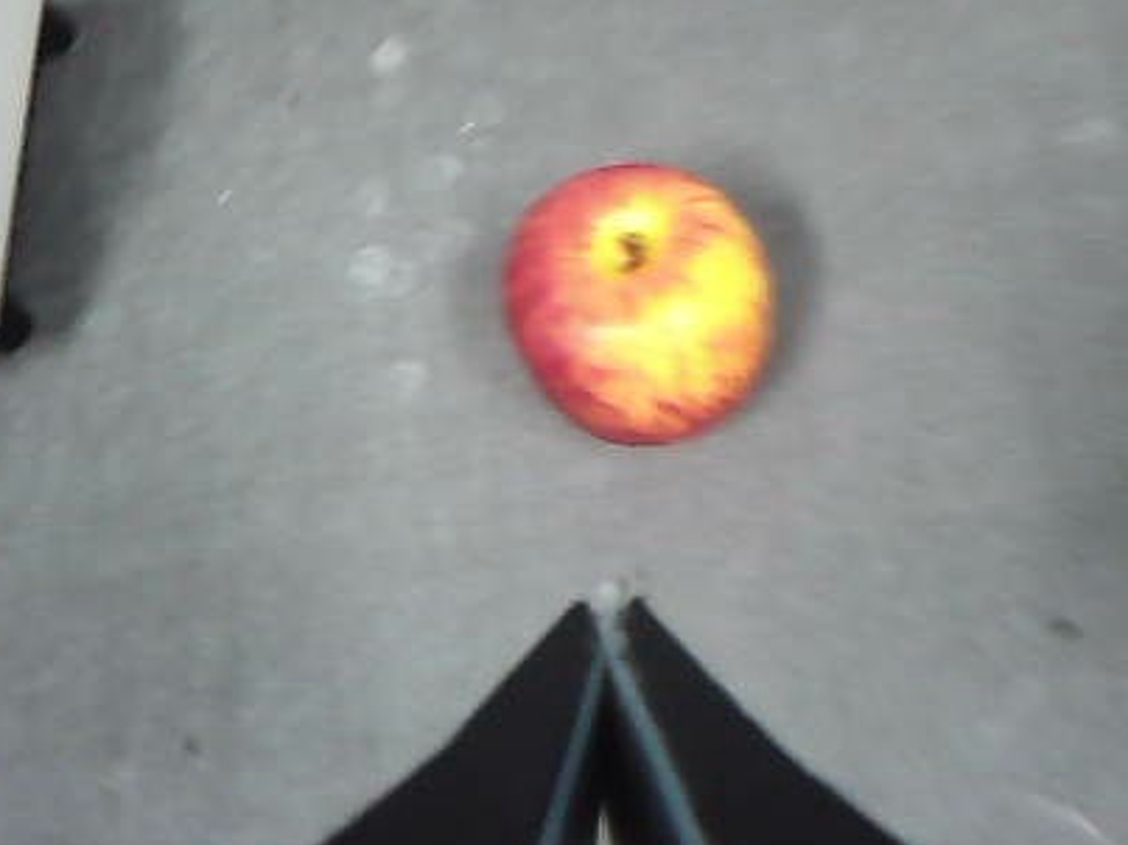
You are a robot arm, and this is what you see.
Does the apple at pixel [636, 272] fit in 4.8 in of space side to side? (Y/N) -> Y
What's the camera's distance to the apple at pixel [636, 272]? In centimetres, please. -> 34
